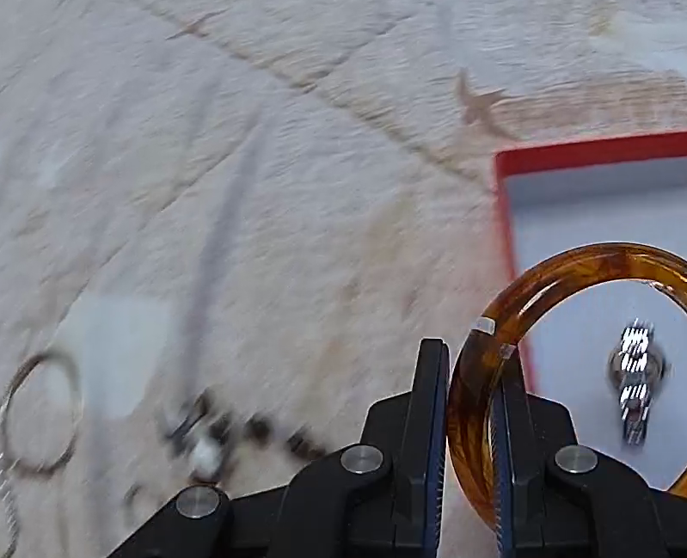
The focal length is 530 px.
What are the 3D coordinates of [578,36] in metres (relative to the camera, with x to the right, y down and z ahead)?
(0.132, -0.141, 0.263)

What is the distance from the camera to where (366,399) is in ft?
0.66

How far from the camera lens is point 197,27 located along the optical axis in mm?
357

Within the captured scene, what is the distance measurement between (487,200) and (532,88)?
0.232 feet

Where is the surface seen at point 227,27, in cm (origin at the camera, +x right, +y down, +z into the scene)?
(-9.1, -17.4, 34.5)

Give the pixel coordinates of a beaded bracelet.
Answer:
(216, 434)

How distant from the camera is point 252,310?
23.0cm

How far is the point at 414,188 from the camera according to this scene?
0.24 metres

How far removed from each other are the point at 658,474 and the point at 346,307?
141 mm

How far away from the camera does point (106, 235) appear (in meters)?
0.28

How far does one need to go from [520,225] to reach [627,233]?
0.05 m

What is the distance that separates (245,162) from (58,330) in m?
0.14

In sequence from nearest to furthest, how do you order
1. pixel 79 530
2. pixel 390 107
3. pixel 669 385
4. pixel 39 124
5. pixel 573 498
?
1. pixel 573 498
2. pixel 669 385
3. pixel 79 530
4. pixel 390 107
5. pixel 39 124

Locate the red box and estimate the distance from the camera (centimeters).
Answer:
(678,143), 18.5 centimeters

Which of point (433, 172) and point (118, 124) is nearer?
point (433, 172)

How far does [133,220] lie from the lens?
27.4 cm

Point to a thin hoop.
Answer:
(43, 418)

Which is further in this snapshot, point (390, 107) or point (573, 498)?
point (390, 107)

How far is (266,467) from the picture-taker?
19.9 centimetres

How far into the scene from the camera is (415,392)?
0.10m
